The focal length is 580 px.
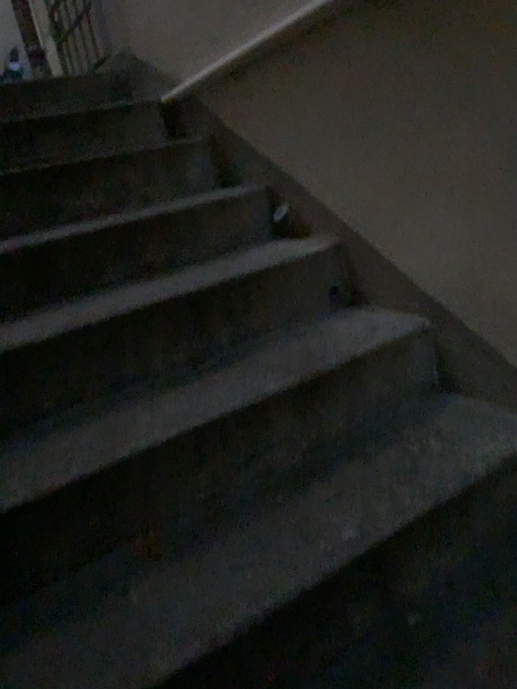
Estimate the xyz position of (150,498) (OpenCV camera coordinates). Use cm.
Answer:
(-20, 31, 111)

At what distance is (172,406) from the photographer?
3.88 ft

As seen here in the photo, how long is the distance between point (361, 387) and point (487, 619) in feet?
1.76

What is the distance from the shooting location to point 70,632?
923 millimetres

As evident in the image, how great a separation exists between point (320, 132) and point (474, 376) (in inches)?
30.2

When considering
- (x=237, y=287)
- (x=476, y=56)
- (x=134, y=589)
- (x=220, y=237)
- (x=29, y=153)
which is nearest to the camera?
(x=134, y=589)

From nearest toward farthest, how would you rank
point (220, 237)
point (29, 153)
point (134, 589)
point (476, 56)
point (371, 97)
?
point (134, 589)
point (476, 56)
point (371, 97)
point (220, 237)
point (29, 153)

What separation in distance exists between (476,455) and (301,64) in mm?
1093

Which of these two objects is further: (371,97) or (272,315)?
(272,315)

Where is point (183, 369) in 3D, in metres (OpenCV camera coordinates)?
(-0.18, 0.08, 1.39)

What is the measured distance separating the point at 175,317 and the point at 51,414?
0.37m

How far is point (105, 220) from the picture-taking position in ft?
5.31

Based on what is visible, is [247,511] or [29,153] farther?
[29,153]

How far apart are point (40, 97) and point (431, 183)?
5.55 ft

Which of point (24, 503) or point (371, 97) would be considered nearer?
point (24, 503)

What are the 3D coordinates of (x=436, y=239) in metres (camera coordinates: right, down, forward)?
(0.41, -0.22, 1.33)

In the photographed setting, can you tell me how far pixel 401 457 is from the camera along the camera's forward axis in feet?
3.90

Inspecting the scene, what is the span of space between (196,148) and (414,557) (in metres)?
1.57

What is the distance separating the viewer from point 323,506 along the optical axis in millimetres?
1104

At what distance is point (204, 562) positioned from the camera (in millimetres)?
999

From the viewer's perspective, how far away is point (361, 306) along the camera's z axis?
63.9 inches

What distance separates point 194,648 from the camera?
864 mm

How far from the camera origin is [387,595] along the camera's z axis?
1044mm
